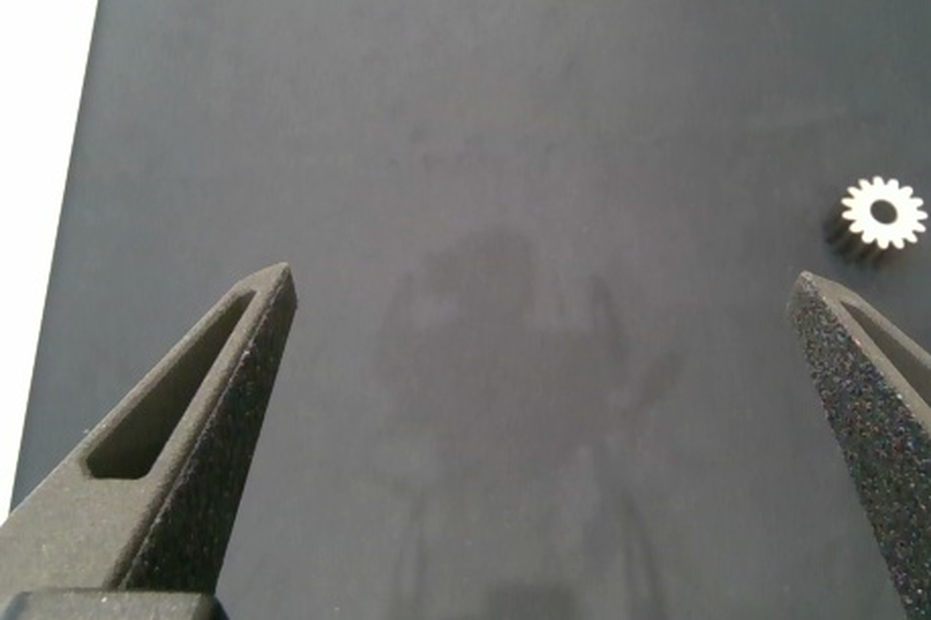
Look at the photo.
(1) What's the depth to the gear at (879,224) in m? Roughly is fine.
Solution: 0.34
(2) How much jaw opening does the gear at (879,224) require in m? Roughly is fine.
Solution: 0.04
